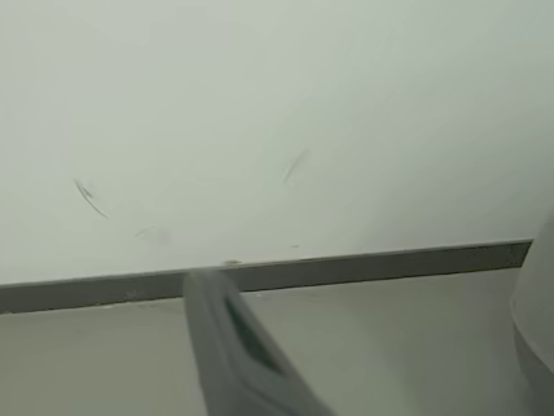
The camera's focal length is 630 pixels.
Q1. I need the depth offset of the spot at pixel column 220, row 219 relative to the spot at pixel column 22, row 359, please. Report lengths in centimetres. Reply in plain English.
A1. Behind the spot at pixel column 22, row 359, at a greater camera distance, sits the spot at pixel column 220, row 219, by 11.6 cm.

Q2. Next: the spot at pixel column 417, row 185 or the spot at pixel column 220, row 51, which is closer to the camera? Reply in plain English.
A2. Depth-wise, of the spot at pixel column 417, row 185 and the spot at pixel column 220, row 51, the nearer is the spot at pixel column 220, row 51.

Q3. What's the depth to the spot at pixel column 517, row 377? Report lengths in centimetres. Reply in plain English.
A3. The spot at pixel column 517, row 377 lies at roughly 86.8 cm from the camera.

